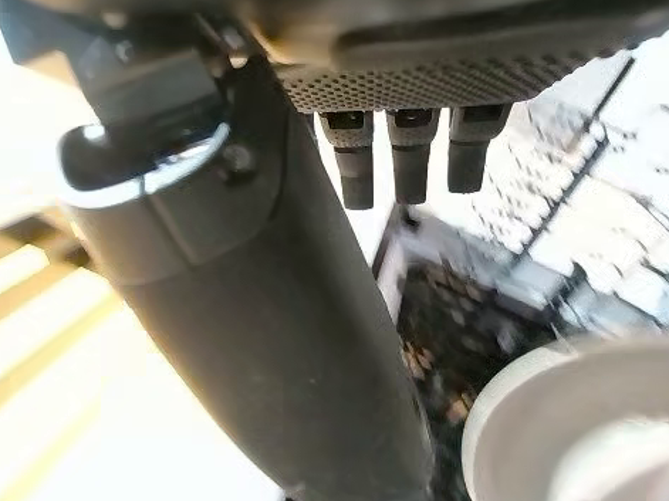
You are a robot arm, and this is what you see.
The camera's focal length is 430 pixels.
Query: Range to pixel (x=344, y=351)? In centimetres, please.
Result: 7.1
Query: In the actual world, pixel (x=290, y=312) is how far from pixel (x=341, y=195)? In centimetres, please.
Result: 10.3
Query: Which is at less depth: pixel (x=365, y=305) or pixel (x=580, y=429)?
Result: pixel (x=365, y=305)
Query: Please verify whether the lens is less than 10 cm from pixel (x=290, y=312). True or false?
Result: true
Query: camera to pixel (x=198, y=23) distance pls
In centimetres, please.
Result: 5.2
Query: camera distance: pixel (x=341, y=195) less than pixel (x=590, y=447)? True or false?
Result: true
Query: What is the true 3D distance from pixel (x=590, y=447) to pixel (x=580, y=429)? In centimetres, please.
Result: 1.2
